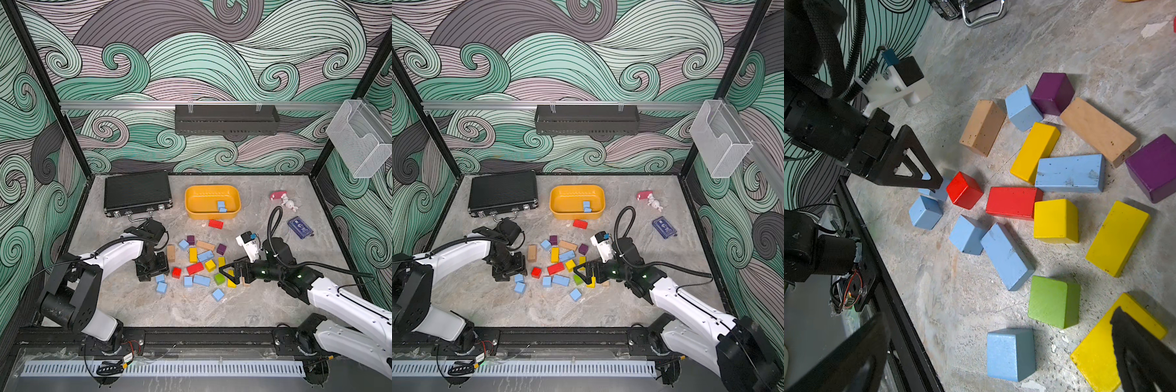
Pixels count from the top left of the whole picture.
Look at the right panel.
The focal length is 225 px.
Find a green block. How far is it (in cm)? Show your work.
Location: (1053, 301)
Edge pixels: (1029, 299), (1079, 306)
Apparent size = sqrt((1079 - 1029)^2 + (306 - 299)^2) = 50 px
Actual size: about 4.0 cm
Distance from the camera = focal length * actual size / apparent size = 225 * 4.0 / 50 = 18.0 cm
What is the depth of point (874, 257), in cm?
38.5
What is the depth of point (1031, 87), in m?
0.28
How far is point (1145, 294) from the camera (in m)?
0.16
